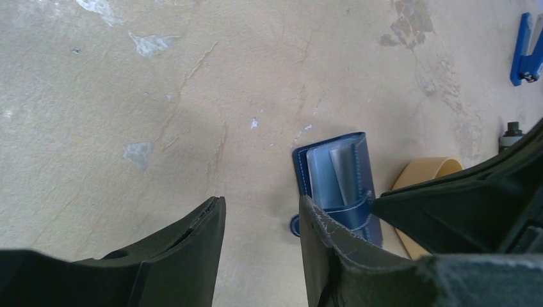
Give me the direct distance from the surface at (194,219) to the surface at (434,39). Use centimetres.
About 38.9 cm.
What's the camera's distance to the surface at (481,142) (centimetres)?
About 43.9 cm.
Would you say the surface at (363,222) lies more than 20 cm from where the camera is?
Yes.
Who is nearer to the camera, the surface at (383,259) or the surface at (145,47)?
The surface at (383,259).
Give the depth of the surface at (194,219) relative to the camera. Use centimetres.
About 10.5 cm.
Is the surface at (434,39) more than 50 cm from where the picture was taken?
No.
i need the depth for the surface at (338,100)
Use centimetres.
About 26.3 cm.
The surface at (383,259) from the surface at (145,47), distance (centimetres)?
About 17.7 cm.
